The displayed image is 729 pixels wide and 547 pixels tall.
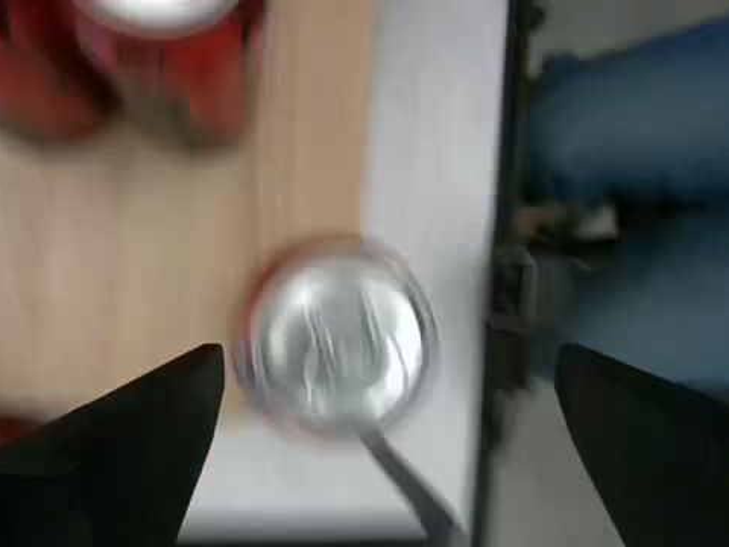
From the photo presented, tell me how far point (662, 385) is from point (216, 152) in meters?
0.224

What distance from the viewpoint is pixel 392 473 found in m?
0.321

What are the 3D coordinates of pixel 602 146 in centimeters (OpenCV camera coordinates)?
(20.2, -10.8, 42.8)

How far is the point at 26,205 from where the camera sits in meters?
0.229

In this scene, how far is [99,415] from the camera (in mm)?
68

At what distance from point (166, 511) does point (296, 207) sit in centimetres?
19.8

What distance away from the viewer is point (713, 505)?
0.068m

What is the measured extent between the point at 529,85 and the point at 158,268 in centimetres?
28.2

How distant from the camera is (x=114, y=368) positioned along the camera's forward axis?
0.767ft

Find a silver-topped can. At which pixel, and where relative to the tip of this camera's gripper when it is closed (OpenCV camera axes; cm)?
(339, 341), offset (-1.7, 1.4, 13.8)

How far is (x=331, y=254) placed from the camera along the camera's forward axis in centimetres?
25.8

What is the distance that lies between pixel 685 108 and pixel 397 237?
0.295 m

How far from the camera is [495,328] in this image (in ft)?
1.101

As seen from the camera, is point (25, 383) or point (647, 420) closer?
point (647, 420)

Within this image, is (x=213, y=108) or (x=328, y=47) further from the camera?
(x=328, y=47)

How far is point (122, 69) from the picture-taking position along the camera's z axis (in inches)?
5.87

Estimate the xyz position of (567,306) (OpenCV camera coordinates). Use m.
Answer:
(0.121, 0.020, 0.300)

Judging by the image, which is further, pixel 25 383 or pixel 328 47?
pixel 328 47
